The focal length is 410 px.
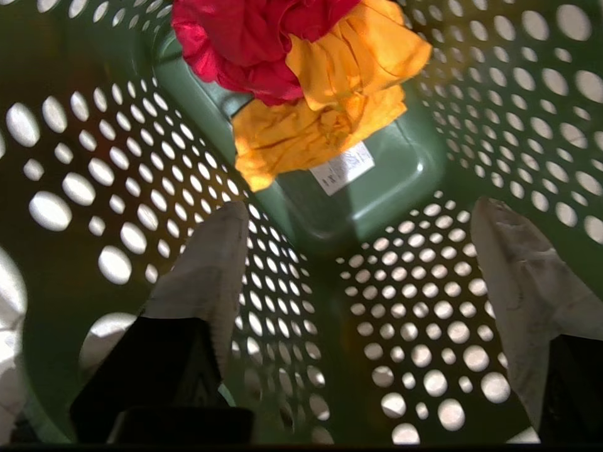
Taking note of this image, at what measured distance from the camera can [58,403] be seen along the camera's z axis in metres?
0.163

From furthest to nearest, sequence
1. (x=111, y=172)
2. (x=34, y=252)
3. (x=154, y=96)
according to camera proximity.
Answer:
(x=154, y=96)
(x=111, y=172)
(x=34, y=252)

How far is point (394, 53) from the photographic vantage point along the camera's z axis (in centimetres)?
35.8

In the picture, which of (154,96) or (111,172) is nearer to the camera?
(111,172)

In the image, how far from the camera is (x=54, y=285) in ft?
0.651

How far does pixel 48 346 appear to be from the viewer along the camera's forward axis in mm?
178

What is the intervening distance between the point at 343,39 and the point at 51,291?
29.2cm

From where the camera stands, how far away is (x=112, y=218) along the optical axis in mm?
258

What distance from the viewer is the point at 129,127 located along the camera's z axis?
1.062 ft

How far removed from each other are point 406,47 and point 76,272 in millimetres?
313

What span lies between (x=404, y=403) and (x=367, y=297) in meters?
0.137

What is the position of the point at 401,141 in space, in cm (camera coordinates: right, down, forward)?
(12.7, -10.7, 50.6)

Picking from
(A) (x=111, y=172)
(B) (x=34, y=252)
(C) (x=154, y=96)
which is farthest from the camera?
(C) (x=154, y=96)

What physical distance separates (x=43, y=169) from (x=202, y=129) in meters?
0.245

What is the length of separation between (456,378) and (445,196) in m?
0.234

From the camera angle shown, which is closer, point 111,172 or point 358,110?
point 111,172

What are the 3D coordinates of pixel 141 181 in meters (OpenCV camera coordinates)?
(-0.117, -0.033, 0.304)

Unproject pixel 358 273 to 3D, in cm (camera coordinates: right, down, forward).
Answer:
(7.0, 5.8, 49.5)

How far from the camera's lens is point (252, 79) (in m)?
0.357

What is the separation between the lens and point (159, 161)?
34.2 centimetres

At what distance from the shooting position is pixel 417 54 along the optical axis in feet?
1.183

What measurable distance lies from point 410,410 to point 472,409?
5.3 centimetres

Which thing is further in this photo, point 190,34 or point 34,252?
point 190,34
